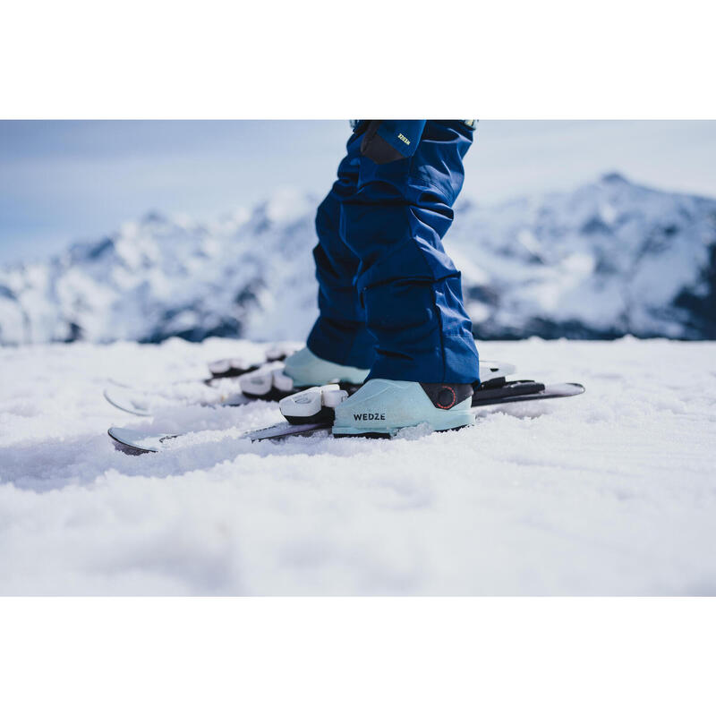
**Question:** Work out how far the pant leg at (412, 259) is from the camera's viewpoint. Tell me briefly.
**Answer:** Depth: 4.7 feet.

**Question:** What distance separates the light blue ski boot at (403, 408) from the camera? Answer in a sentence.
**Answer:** The camera is 4.7 feet from the light blue ski boot at (403, 408).

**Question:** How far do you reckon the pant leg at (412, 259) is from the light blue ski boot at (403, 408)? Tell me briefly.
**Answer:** Around 0.9 feet.

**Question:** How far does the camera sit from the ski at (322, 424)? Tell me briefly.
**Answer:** Approximately 5.0 feet.

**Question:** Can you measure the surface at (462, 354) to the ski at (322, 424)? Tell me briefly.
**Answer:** Somewhere around 1.0 feet.

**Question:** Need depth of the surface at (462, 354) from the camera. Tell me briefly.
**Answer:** Roughly 4.9 feet.

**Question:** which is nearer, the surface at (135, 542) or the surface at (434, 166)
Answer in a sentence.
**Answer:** The surface at (135, 542) is closer.

